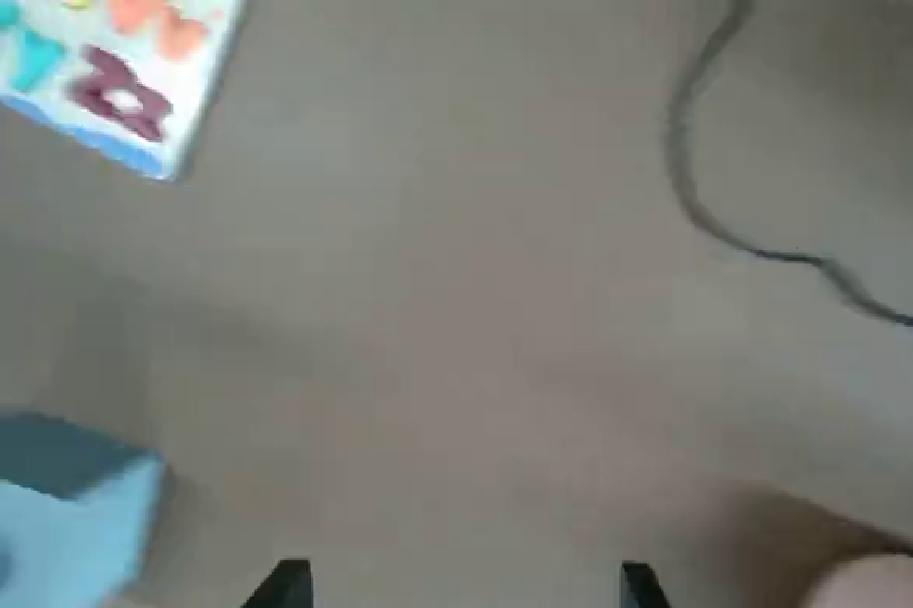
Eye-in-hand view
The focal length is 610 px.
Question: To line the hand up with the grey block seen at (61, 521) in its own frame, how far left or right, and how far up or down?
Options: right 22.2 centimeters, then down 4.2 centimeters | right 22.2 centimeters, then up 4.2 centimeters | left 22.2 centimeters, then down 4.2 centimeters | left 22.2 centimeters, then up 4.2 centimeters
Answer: left 22.2 centimeters, then down 4.2 centimeters

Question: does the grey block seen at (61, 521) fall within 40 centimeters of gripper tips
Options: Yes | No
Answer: Yes

